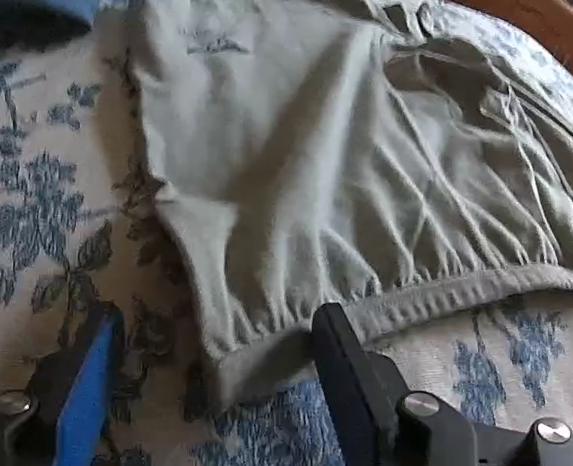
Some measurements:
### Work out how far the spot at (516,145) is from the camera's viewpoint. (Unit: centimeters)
about 23.8 cm

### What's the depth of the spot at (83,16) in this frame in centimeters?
about 19.4 cm

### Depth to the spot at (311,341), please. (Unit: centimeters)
about 12.2 cm

